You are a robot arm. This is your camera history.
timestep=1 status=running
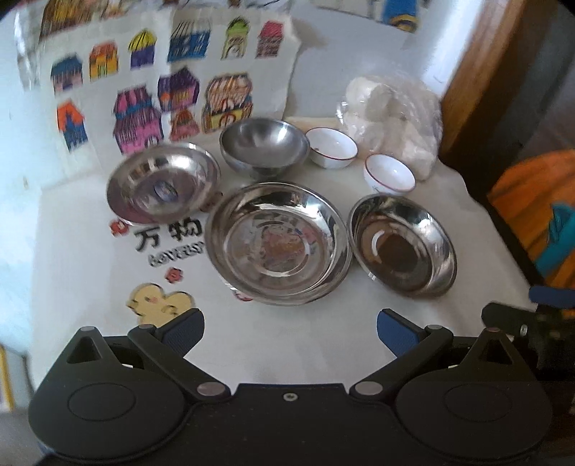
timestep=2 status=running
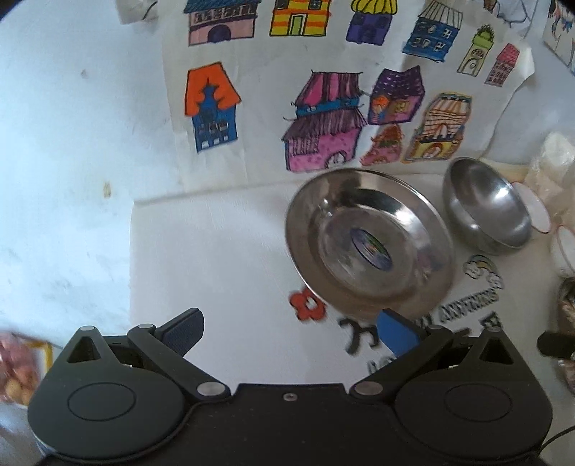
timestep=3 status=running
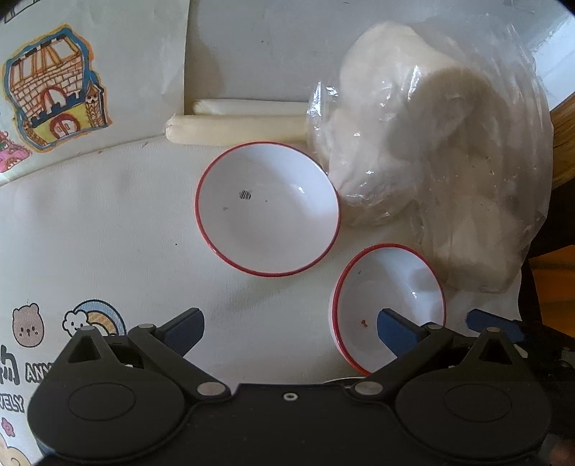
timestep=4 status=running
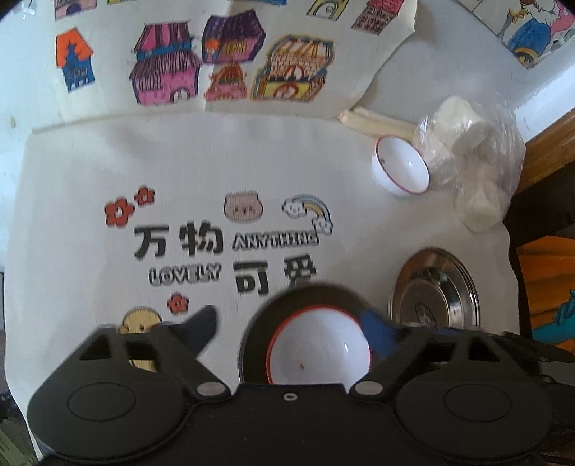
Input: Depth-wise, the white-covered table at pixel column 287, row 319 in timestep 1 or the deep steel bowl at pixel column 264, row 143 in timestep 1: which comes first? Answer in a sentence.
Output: Between the white-covered table at pixel column 287, row 319 in timestep 1 and the deep steel bowl at pixel column 264, row 143 in timestep 1, the one closer to the camera is the white-covered table.
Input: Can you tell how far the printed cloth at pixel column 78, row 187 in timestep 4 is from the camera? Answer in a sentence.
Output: The printed cloth at pixel column 78, row 187 in timestep 4 sits 20.8 cm from the camera.
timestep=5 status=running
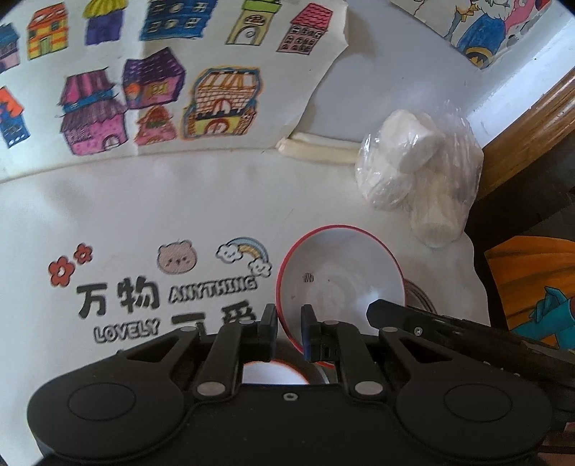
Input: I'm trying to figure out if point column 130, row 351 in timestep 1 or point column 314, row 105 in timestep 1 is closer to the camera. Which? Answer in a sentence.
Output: Of the two, point column 130, row 351 in timestep 1 and point column 314, row 105 in timestep 1, the one nearest the camera is point column 130, row 351 in timestep 1.
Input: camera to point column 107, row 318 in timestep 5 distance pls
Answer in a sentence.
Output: The range from the camera to point column 107, row 318 in timestep 5 is 19.5 cm.
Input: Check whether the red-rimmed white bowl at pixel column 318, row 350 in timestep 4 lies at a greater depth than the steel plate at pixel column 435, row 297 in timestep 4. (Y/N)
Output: N
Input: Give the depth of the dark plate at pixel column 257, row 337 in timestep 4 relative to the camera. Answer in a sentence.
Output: As far as I can tell, the dark plate at pixel column 257, row 337 in timestep 4 is 17.6 cm from the camera.
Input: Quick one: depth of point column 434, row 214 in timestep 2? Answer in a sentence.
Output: As far as I can tell, point column 434, row 214 in timestep 2 is 23.7 cm from the camera.
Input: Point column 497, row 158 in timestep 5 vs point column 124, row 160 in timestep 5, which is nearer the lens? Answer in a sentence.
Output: Of point column 124, row 160 in timestep 5 and point column 497, row 158 in timestep 5, the one nearer the lens is point column 124, row 160 in timestep 5.
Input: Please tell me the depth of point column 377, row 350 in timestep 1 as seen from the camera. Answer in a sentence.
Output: The distance between the camera and point column 377, row 350 in timestep 1 comes out to 26.1 cm.
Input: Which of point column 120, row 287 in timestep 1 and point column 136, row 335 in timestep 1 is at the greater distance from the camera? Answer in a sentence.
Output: Between point column 120, row 287 in timestep 1 and point column 136, row 335 in timestep 1, the more distant from the lens is point column 120, row 287 in timestep 1.
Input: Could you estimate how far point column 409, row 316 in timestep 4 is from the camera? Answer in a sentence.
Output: The estimated depth of point column 409, row 316 in timestep 4 from the camera is 27.2 cm.
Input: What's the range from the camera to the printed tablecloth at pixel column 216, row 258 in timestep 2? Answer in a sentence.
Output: Relative to the camera, the printed tablecloth at pixel column 216, row 258 in timestep 2 sits at a depth of 22.0 cm.
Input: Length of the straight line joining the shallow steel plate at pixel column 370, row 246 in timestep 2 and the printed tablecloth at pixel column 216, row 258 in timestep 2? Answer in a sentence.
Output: The actual distance between the shallow steel plate at pixel column 370, row 246 in timestep 2 and the printed tablecloth at pixel column 216, row 258 in timestep 2 is close to 13.7 cm.
